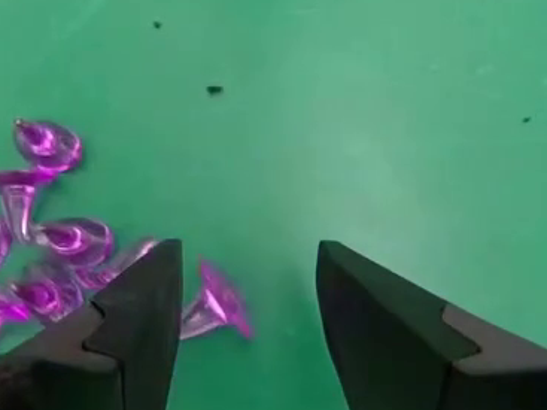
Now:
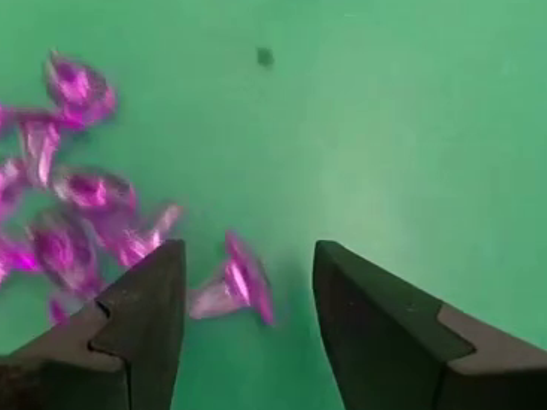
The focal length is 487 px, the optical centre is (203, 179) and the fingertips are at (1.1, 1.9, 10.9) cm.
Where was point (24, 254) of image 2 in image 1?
[15, 304]
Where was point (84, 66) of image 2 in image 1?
[49, 123]
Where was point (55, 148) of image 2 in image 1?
[33, 202]
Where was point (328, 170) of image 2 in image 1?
[294, 187]
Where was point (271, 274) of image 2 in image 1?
[247, 294]
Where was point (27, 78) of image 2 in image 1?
out of view
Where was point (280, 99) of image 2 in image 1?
[240, 125]
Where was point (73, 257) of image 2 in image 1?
[61, 300]
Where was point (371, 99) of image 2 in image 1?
[327, 112]
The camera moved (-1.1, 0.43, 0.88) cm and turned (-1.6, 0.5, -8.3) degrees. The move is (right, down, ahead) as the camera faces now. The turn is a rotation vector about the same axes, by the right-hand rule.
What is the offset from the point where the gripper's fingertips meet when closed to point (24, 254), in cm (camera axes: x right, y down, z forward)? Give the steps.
Match in image 1: (15, 304)
Lens distortion: small
Corrected for the turn = (15, 304) rotated by (1.6, -0.5, 8.3) degrees = (-4, 261)
Shift in x = -4 - 24 = -28 px
Pixels from centre = -4 - 203 = -207 px
Depth = (focal length * move right - pixels from centre * move ahead) / shift = (487 * (-1.1) - (-207) * 0.88) / (-28) = (-535.7 - (-182.16)) / (-28) = -353.54 / (-28) = 12.6 cm
Right of the camera = (x - centre x) * depth / focal length = (24 - 203) * 12.6 / 487 = -4.6 cm
Down from the camera = (y - centre y) * depth / focal length = (254 - 179) * 12.6 / 487 = 1.9 cm
From the fingertips = (right, down, depth) - fingertips = (-4.6, 1.9, 12.6) - (1.1, 1.9, 10.9) = (-5.7, 0.0, 1.7) cm
Would the fingertips close on that exact spot? no
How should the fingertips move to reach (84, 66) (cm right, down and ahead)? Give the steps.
Match in image 1: (49, 123)
Lens distortion: small
Corrected for the turn = (49, 123) rotated by (1.6, -0.5, 8.3) degrees = (54, 87)
Shift in x = 54 - 84 = -30 px
Pixels from centre = 54 - 203 = -149 px
Depth = (focal length * move right - pixels from centre * move ahead) / shift = (487 * (-1.1) - (-149) * 0.88) / (-30) = (-535.7 - (-131.12)) / (-30) = -404.58 / (-30) = 13.5 cm
Right of the camera = (x - centre x) * depth / focal length = (84 - 203) * 13.5 / 487 = -3.3 cm
Down from the camera = (y - centre y) * depth / focal length = (66 - 179) * 13.5 / 487 = -3.1 cm
From the fingertips = (right, down, depth) - fingertips = (-3.3, -3.1, 13.5) - (1.1, 1.9, 10.9) = (-4.4, -5.0, 2.6) cm
Would the fingertips close on that exact spot? no
